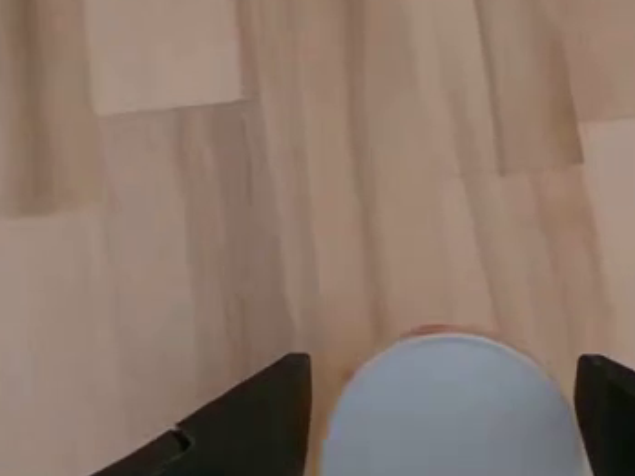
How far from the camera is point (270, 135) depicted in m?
0.176

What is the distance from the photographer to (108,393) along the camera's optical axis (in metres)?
0.166

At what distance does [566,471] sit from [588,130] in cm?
11.4

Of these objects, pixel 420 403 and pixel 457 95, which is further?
pixel 457 95

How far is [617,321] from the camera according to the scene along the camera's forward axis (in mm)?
162

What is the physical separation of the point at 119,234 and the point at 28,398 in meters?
0.050

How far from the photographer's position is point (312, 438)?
159 mm

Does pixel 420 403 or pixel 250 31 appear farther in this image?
pixel 250 31

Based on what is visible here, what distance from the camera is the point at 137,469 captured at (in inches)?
2.56

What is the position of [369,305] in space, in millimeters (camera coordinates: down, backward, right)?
(19, -166, 15)

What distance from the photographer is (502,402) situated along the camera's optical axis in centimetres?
9.5

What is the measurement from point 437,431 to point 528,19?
137mm

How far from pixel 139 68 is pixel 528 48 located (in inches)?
4.53

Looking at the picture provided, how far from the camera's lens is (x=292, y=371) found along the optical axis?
0.096 metres

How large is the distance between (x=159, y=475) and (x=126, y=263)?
0.376ft

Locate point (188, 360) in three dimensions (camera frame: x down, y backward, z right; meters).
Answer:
(0.034, -0.166, -0.035)

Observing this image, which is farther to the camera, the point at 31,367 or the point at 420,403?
the point at 31,367

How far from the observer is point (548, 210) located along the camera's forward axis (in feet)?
0.552

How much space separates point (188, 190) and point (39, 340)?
0.186 feet

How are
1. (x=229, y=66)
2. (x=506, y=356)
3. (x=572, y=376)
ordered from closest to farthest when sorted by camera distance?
(x=506, y=356) < (x=572, y=376) < (x=229, y=66)

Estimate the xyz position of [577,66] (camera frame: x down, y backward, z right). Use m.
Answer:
(-0.053, -0.175, 0.080)

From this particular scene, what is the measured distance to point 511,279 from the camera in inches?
6.51

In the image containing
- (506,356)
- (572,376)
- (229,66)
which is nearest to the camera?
(506,356)
